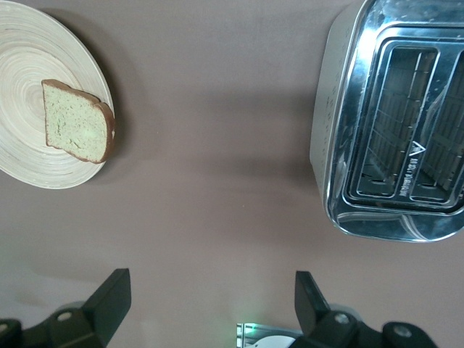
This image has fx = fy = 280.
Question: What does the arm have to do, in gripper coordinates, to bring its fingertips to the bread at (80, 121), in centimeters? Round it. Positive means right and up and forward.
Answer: -24, 11, 31

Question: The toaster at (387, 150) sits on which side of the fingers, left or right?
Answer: right

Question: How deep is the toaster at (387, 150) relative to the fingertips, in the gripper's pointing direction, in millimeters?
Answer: 146

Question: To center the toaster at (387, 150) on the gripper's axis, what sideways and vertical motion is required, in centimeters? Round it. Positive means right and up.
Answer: 18, 7

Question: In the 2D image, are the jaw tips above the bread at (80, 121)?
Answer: No

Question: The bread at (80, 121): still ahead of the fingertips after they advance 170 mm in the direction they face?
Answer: Yes

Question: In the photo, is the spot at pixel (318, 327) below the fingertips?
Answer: Yes

